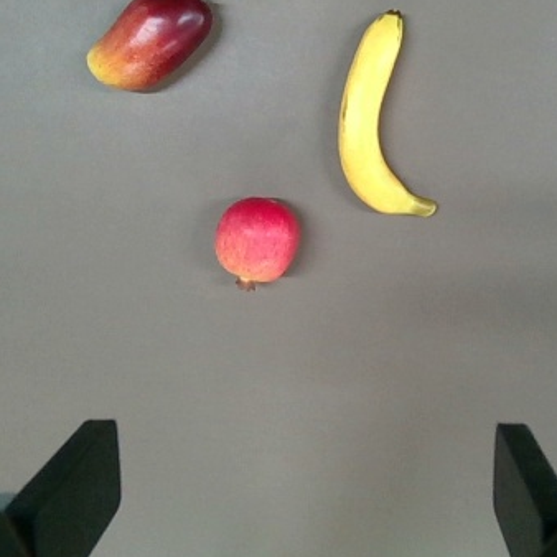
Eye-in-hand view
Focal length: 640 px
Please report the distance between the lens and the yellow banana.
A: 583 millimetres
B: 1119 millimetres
A: 583 millimetres

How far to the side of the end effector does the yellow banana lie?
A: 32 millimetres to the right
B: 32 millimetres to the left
A: 32 millimetres to the right

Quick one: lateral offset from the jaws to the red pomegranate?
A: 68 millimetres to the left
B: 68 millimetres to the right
A: 68 millimetres to the left

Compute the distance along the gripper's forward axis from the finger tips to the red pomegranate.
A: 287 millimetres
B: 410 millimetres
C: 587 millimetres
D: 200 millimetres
B: 410 millimetres

